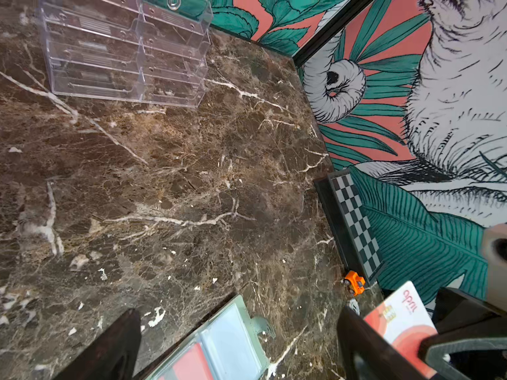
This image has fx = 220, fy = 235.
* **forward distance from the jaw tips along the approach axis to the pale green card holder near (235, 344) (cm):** 12
